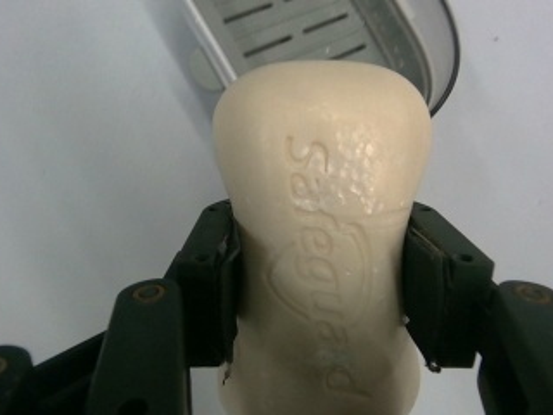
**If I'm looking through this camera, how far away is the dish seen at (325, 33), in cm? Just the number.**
19.5

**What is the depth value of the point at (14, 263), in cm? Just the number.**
18.4

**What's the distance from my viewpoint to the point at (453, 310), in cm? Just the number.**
7.1

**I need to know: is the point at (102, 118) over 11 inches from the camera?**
no

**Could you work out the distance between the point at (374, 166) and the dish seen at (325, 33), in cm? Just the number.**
14.3

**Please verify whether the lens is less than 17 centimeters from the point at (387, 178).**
yes

